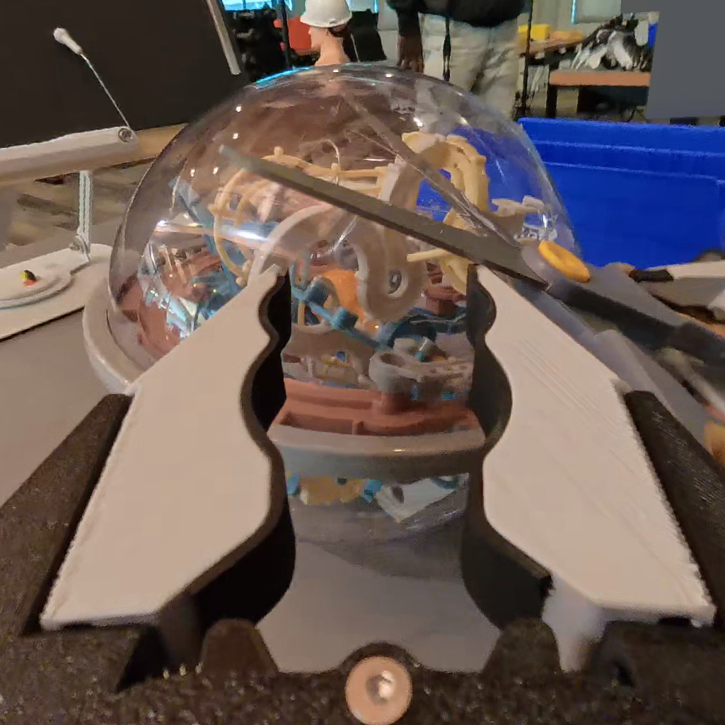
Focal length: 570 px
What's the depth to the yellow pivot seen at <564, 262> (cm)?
14.2
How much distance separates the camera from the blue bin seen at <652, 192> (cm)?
42.1
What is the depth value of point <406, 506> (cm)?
18.7
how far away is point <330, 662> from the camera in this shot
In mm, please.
225
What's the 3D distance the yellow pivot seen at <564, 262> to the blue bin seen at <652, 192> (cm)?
34.5
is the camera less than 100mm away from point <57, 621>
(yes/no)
Yes
